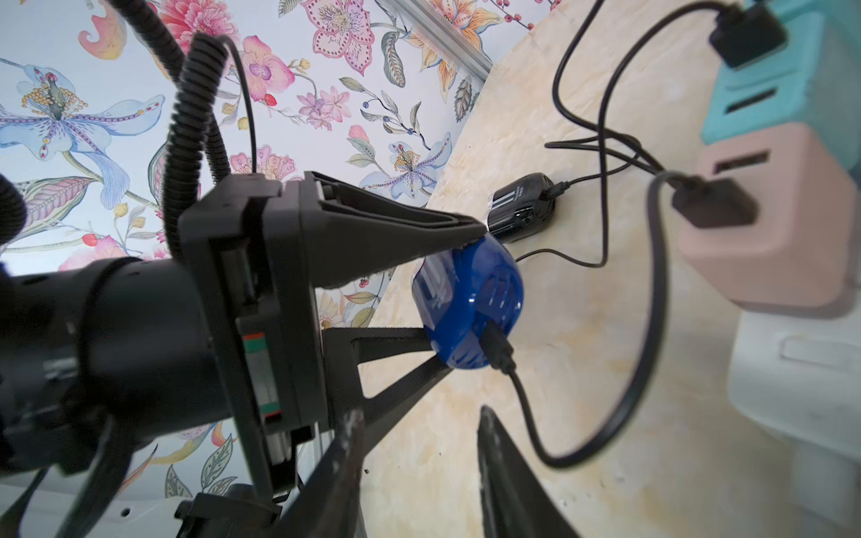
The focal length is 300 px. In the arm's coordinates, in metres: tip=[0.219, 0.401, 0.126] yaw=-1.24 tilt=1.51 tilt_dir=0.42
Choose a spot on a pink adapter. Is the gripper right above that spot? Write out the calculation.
Pink adapter: pixel (776, 262)
Where the gripper would land: (422, 429)
Offset right in the image ≈ 0.094 m
Offset up in the image ≈ 0.015 m
Image right, in the arm's axes = (cos(yaw), sin(yaw)) = (cos(-1.24), sin(-1.24)) = (0.325, -0.946)
Image up, in the arm's axes = (-sin(yaw), cos(yaw)) = (0.946, 0.325)
Move = offset right · image right + offset up · image up = 0.094 · (0.325, -0.946) + 0.015 · (0.946, 0.325) = (0.045, -0.084) m
Goal = tip + move = (0.219, 0.401) + (0.045, -0.084) = (0.264, 0.317) m
Length of the move = √(0.045² + (-0.084)²) = 0.095 m
Lined up (within 0.02 m)? 0.095 ≥ 0.02, so no
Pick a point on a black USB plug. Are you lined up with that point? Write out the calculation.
Black USB plug: pixel (749, 34)
Where the gripper would land: (422, 429)
Offset right in the image ≈ 0.142 m
Offset up in the image ≈ 0.068 m
Image right, in the arm's axes = (cos(yaw), sin(yaw)) = (cos(-1.24), sin(-1.24)) = (0.325, -0.946)
Image up, in the arm's axes = (-sin(yaw), cos(yaw)) = (0.946, 0.325)
Move = offset right · image right + offset up · image up = 0.142 · (0.325, -0.946) + 0.068 · (0.946, 0.325) = (0.110, -0.112) m
Goal = tip + move = (0.219, 0.401) + (0.110, -0.112) = (0.329, 0.289) m
Length of the move = √(0.110² + (-0.112)²) = 0.157 m
Lined up (within 0.02 m)? 0.157 ≥ 0.02, so no
